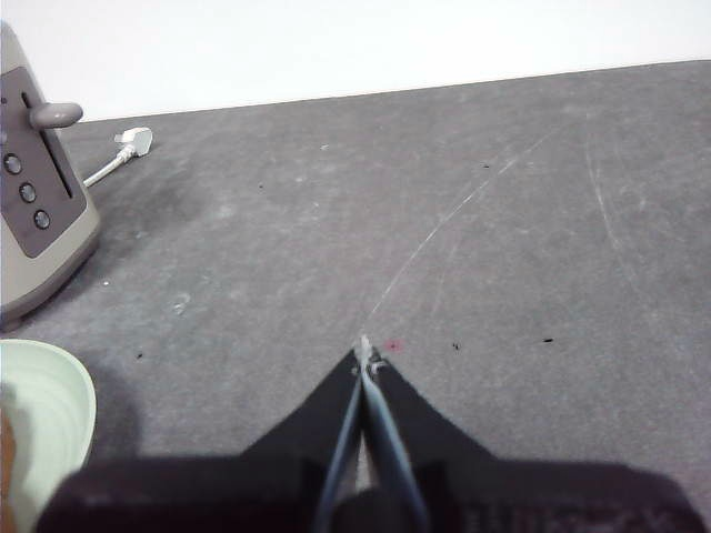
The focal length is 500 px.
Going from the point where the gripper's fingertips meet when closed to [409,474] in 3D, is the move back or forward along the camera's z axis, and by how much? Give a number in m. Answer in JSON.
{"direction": "back", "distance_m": 0.058}

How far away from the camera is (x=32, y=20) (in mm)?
713

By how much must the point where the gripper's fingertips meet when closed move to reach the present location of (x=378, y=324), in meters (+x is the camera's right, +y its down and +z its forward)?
(0.009, 0.012, 0.185)

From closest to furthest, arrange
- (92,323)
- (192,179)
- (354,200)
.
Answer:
(92,323) → (354,200) → (192,179)

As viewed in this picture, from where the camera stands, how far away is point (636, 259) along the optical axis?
34.5 centimetres

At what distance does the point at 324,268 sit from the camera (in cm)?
37.8

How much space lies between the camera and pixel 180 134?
67.4 cm

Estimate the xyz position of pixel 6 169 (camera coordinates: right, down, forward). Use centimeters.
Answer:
(-23.3, -6.2, 32.6)

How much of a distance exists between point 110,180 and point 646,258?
0.537 meters

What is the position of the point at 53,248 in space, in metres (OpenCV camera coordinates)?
(-0.225, -0.012, 0.365)

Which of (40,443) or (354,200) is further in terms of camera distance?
(354,200)

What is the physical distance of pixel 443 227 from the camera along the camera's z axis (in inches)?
16.03

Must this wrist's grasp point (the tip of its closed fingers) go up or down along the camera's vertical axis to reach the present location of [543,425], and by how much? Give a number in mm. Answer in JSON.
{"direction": "down", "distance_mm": 53}

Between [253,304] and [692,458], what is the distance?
264 millimetres

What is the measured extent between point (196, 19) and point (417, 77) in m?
0.318

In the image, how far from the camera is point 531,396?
261 mm

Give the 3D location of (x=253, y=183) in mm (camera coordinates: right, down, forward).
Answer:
(-114, -84, 518)

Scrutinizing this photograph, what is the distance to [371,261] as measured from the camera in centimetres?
37.8

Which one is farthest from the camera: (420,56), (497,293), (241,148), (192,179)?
(420,56)

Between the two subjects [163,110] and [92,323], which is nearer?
[92,323]

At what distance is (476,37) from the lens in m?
0.683

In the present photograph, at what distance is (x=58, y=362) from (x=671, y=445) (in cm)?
32.2

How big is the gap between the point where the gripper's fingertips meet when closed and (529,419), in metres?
0.152

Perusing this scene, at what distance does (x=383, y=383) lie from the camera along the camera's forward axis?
10.6cm

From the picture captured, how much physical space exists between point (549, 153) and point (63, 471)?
466 mm

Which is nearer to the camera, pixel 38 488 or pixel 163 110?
pixel 38 488

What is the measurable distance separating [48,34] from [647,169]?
0.798m
